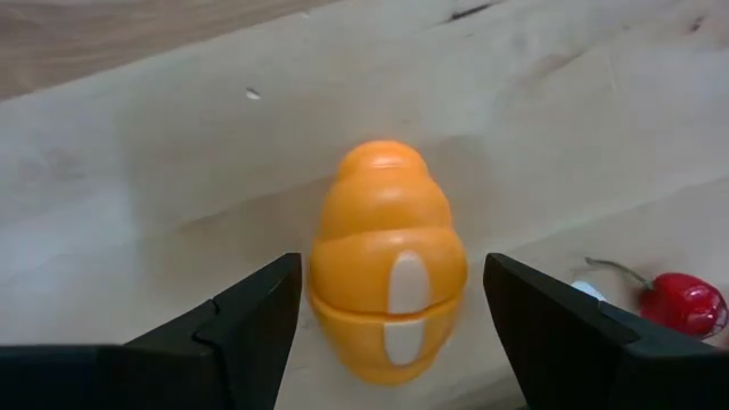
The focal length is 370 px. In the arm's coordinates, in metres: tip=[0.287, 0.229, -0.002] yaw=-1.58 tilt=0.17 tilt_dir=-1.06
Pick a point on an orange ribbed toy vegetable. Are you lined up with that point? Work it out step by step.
Orange ribbed toy vegetable: pixel (388, 257)
Where the gripper would land: (400, 272)
Offset right in the picture ≈ -0.008 m
Offset up in the picture ≈ 0.013 m
Picture right, in the arm's axes = (cos(yaw), sin(yaw)) = (cos(-1.58), sin(-1.58)) = (-0.009, -1.000)
Picture up, in the arm's axes = (-sin(yaw), cos(yaw)) = (1.000, -0.009)
Move = offset right × picture right + offset up × picture up = -0.008 × (-0.009, -1.000) + 0.013 × (1.000, -0.009) = (0.013, 0.008) m
Goal = tip + move = (0.287, 0.229) + (0.013, 0.008) = (0.300, 0.237) m
Distance to move = √(0.013² + 0.008²) = 0.015 m
Lined up (within 0.02 m)? 0.015 < 0.02, so yes
